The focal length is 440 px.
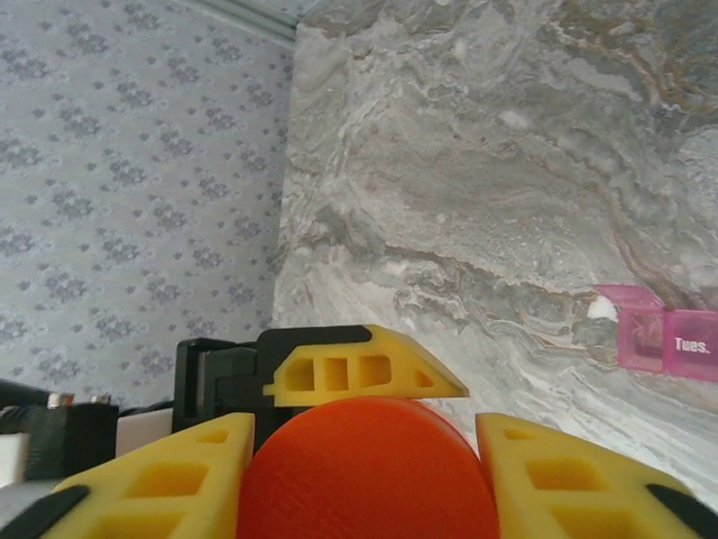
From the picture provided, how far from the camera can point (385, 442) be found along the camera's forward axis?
0.08m

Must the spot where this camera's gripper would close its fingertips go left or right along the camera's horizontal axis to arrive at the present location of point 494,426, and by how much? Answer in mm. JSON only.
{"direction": "right", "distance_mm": 24}

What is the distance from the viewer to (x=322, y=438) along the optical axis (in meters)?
0.08

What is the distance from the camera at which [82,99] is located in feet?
2.00

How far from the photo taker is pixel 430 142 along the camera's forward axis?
0.47 meters

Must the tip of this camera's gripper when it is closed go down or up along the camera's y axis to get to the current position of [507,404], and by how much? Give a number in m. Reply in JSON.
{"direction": "down", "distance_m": 0.079}

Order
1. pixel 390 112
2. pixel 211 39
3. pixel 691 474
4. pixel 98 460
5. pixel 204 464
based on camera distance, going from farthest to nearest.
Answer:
pixel 211 39 > pixel 390 112 > pixel 691 474 > pixel 98 460 > pixel 204 464

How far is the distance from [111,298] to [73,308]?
50 mm

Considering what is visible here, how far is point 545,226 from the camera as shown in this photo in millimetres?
354

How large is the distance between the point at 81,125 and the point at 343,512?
27.86 inches

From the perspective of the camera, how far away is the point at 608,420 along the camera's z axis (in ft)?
1.01

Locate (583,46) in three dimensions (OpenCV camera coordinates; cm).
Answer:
(17.4, -17.4, 33.7)

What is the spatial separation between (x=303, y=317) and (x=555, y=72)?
447mm

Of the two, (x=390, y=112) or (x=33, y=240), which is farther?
(x=33, y=240)

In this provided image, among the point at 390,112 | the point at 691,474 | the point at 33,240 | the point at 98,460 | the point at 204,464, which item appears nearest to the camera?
the point at 204,464

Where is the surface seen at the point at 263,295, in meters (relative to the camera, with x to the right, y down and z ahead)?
(-0.177, 0.047, 0.794)

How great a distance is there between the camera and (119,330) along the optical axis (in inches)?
25.91

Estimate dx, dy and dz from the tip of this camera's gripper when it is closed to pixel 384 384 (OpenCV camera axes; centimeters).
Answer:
(0.7, 0.1, 4.7)

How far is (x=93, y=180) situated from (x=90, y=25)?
21.6 cm

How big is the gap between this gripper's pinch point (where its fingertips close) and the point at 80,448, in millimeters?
68

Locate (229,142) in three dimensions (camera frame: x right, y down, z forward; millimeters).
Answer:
(-222, -216, 739)

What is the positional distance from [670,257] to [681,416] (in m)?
0.10

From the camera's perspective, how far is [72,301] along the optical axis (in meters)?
0.62

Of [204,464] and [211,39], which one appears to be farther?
[211,39]

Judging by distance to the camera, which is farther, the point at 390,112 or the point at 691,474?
the point at 390,112

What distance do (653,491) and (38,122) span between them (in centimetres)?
74.2

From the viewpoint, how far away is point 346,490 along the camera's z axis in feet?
0.25
